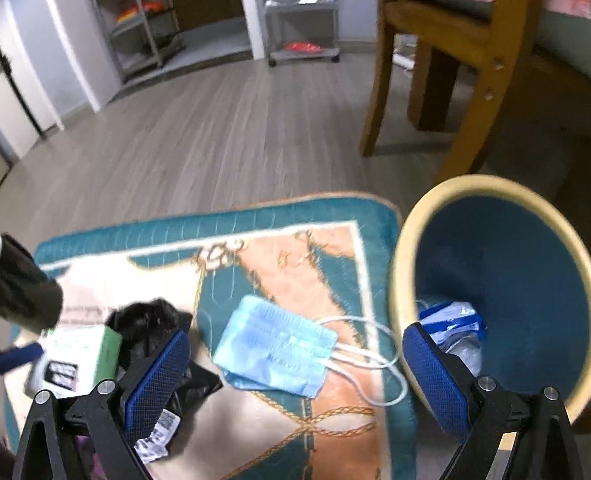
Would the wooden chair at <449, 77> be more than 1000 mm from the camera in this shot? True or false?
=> false
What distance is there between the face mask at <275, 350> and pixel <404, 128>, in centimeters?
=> 77.5 cm
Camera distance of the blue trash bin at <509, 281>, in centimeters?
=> 28.2 cm
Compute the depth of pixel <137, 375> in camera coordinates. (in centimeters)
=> 7.0 cm
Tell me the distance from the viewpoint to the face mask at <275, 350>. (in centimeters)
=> 16.8 cm
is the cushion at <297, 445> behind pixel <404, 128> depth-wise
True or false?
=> false
